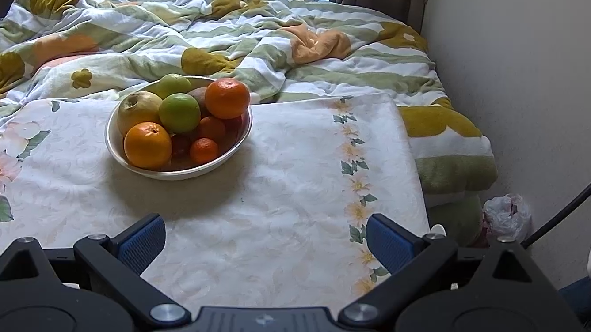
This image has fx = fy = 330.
Q1. Suppose the robot wants the green apple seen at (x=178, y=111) dead centre in its view. Should it rotate the camera left or right? Format: JSON
A1. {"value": "left"}

Q2. Is the green apple closer to the image's right edge than to its left edge? Format: JSON
A2. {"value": "no"}

Q3. Suppose the white plastic bag seen at (x=507, y=215) gets bumped leftward in the photo. Does that move it toward the centre? Format: JSON
A3. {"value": "yes"}

